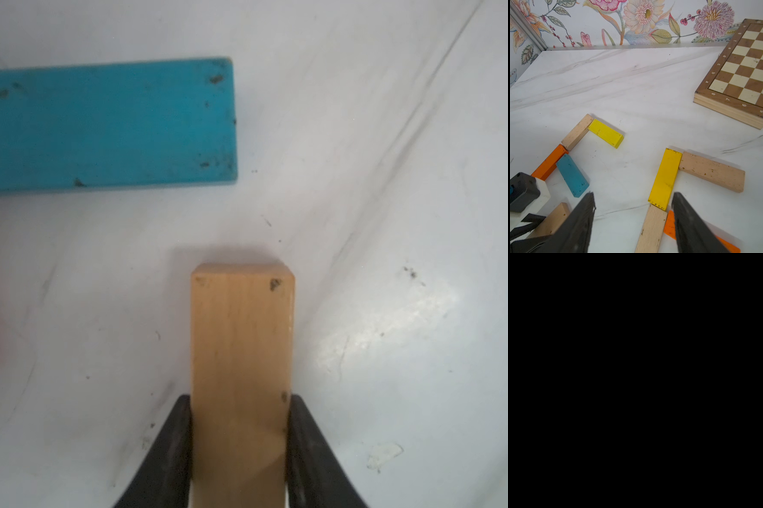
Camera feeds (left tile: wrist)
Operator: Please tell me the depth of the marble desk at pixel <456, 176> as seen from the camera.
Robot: Approx. 0.09 m.
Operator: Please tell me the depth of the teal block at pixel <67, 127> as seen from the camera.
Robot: Approx. 0.07 m.
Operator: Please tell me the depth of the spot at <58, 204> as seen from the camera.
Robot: Approx. 0.09 m.
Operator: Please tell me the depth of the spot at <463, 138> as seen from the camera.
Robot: Approx. 0.09 m.
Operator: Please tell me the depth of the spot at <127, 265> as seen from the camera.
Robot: Approx. 0.09 m.
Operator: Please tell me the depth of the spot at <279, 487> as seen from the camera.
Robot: Approx. 0.08 m.
